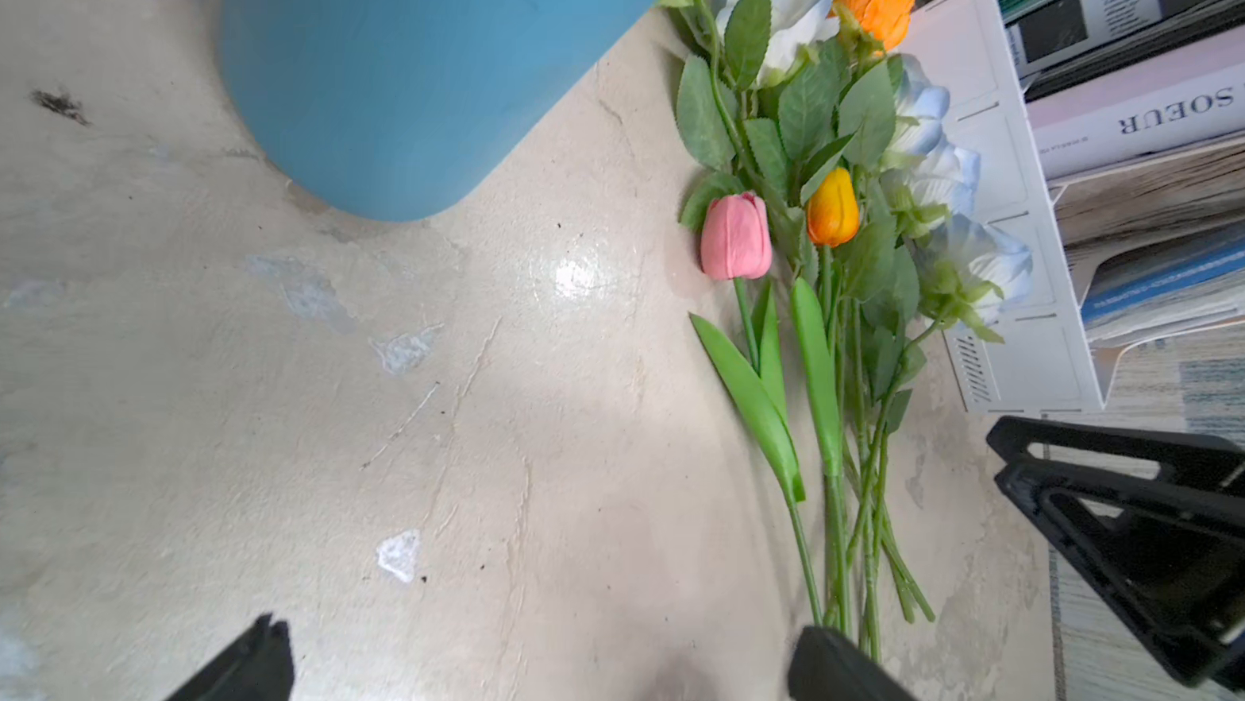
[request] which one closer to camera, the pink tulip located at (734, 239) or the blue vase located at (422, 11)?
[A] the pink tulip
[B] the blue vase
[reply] B
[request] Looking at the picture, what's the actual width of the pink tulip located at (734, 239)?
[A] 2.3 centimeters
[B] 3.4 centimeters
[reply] B
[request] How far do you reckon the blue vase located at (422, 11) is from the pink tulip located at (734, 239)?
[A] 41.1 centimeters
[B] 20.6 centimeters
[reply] B
